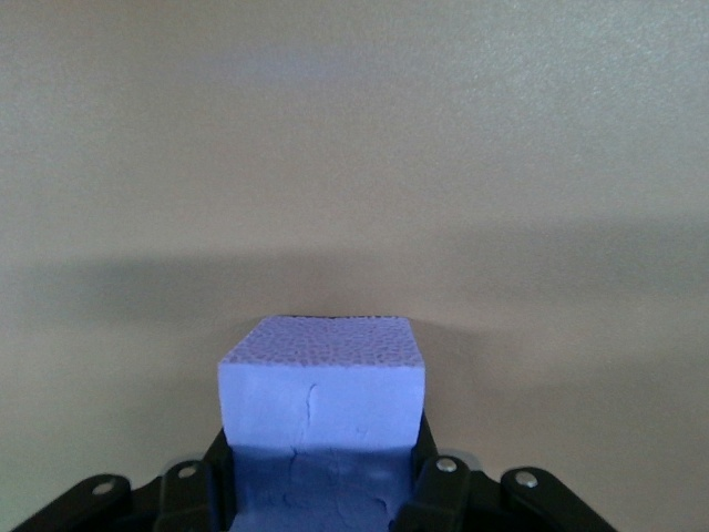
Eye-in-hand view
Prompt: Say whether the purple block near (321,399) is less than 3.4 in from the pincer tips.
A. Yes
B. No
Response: A

